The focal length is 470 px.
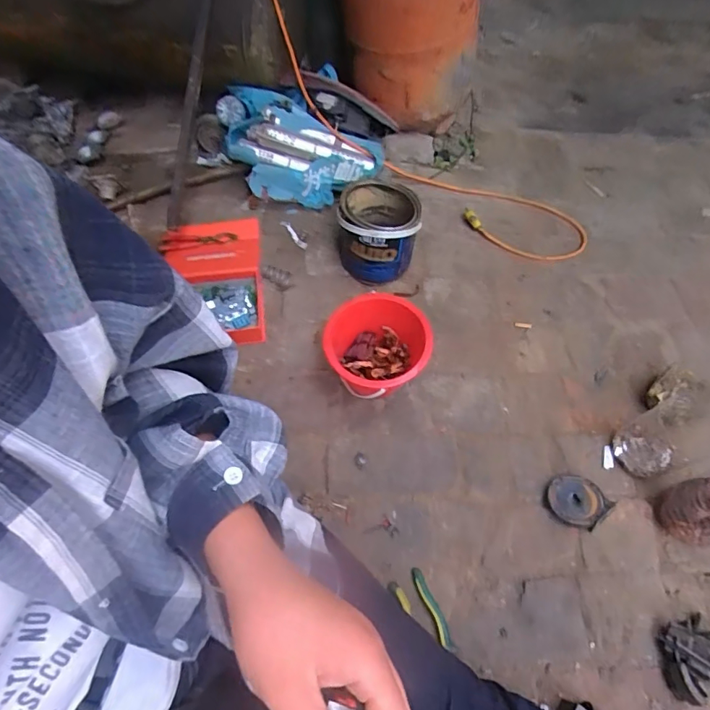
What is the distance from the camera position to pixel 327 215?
3.665 ft

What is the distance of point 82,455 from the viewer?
0.23m

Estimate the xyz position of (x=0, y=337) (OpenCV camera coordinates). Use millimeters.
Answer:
(-145, -7, 194)

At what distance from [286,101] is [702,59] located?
39.75 inches

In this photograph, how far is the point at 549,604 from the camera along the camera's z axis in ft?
2.34

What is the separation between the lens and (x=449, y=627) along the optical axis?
705 mm

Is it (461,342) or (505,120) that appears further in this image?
(505,120)

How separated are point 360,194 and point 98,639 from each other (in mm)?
910

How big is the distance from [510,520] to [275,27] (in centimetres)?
113.5

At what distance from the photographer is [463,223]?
1085mm

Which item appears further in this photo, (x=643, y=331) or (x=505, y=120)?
(x=505, y=120)

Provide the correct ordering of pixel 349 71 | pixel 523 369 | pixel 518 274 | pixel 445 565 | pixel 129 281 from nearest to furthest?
pixel 129 281 < pixel 445 565 < pixel 523 369 < pixel 518 274 < pixel 349 71

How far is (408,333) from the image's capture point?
877 mm

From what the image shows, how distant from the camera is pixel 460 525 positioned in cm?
77.5

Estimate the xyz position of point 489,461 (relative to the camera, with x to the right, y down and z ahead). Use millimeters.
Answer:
(233, 185, 820)

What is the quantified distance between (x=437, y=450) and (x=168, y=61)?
3.223 ft

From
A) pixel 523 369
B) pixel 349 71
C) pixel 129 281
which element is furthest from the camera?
pixel 349 71

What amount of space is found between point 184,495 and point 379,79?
1.17m

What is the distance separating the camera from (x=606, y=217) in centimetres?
109.5

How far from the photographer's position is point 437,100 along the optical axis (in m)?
1.12

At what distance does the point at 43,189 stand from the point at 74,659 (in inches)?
11.08

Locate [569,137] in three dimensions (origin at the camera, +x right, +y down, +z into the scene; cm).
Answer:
(52.8, -53.5, 116.5)
